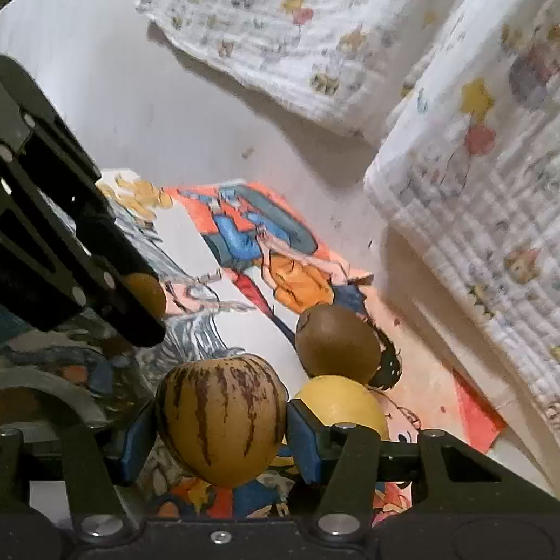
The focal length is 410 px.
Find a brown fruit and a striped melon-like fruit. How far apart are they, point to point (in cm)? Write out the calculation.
Brown fruit: at (335, 342), depth ≈ 25.3 cm
Striped melon-like fruit: at (221, 410), depth ≈ 12.1 cm
Difference across the image ≈ 7.4 cm
Depth difference = 25.3 − 12.1 = 13.2 cm
Straight-line distance = √(difference across the image² + depth difference²) = √(7.4² + 13.2²) = 15.1 cm
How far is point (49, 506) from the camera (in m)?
0.140
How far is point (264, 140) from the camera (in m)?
0.447
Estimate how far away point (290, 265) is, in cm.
36.5
